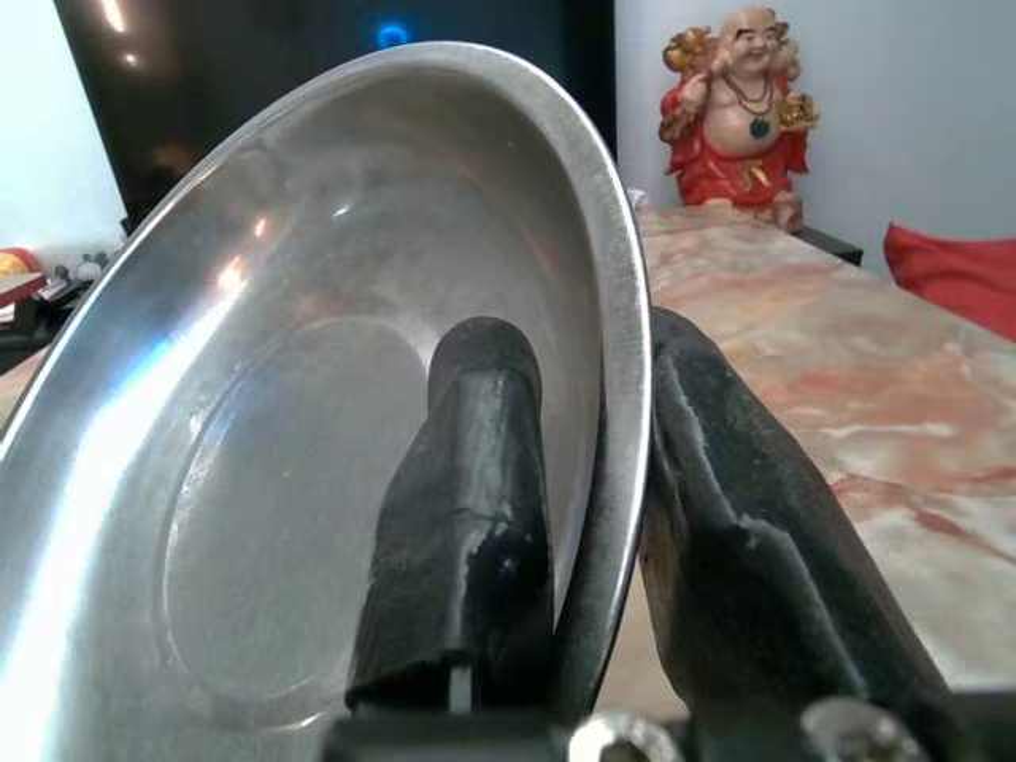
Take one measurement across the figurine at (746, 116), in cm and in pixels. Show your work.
Physical size ~ 31.4 cm
Edge pixels: (662, 112), (817, 121)
Apparent size = sqrt((817 - 662)**2 + (121 - 112)**2) = 155 px
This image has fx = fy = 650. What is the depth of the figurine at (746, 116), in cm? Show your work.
Depth = focal length * physical size / apparent size = 650 * 31.4 / 155 = 131.7 cm
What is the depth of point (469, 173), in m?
0.148
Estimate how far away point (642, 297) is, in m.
0.077
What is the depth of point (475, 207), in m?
0.147
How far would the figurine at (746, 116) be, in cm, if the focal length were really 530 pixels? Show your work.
Depth = focal length * physical size / apparent size = 530 * 31.4 / 155 = 107.4 cm
